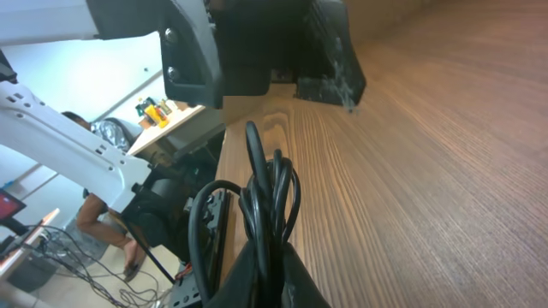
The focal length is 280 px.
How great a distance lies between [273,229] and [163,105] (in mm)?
2465

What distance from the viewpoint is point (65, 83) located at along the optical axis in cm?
249.9

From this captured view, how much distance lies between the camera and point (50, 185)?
3.025 m

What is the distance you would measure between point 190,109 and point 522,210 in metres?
2.091

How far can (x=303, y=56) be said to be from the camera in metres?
0.187

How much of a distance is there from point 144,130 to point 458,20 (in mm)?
2594

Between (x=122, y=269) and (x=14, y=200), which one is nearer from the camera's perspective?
(x=14, y=200)

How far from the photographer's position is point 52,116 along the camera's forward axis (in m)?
0.324

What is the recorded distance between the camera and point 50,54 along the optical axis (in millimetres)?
2381

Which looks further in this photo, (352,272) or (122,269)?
(122,269)

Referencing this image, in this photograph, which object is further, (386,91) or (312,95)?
(386,91)

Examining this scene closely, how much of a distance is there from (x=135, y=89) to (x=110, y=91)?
0.784 ft

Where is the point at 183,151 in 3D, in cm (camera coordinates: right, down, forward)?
(-82.4, -2.1, 261.2)

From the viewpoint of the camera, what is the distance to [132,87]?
255.6cm

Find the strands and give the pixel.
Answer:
(267, 192)

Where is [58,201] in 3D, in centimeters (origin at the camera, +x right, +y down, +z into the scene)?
(-240.4, 54.6, 310.8)

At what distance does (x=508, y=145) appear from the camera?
0.304 meters

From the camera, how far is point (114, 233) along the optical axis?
8.467 ft
